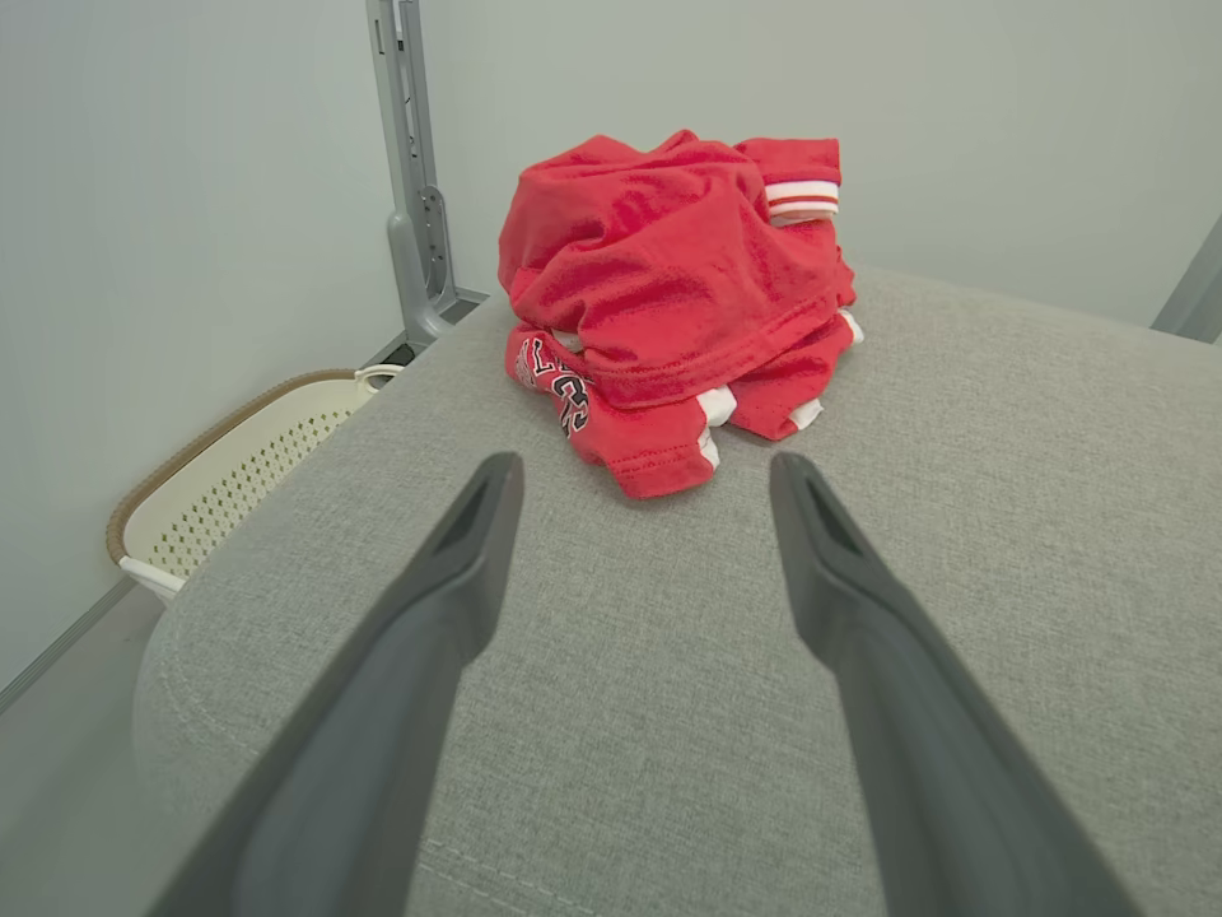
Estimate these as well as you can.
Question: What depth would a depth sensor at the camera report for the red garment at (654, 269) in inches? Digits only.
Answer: 11.0

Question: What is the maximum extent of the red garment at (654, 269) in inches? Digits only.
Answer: 7.5

